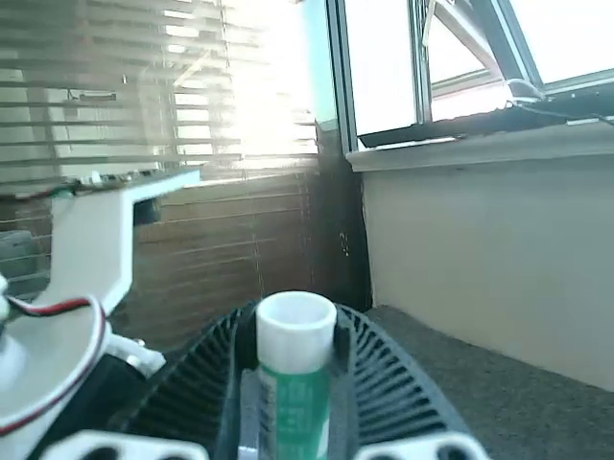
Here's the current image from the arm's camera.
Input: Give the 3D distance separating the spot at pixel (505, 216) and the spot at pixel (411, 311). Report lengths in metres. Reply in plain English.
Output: Measured point to point, the spot at pixel (505, 216) and the spot at pixel (411, 311) are 0.238 m apart.
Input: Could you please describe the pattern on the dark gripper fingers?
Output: The dark fingers have a row of repeated ridges or ribs along them.
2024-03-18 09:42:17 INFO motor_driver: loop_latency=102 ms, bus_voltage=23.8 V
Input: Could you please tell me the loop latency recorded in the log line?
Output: 102 ms
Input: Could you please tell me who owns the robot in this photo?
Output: Sorry, the photo can't show that.
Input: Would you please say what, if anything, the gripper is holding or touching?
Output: The gripper appears to be holding an upright cylindrical object with a white top and a green lower part between its fingers.
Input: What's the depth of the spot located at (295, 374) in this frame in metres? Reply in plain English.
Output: In camera coordinates, the spot located at (295, 374) has a depth of 0.109 m.
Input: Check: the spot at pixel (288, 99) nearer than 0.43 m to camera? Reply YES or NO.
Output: NO.
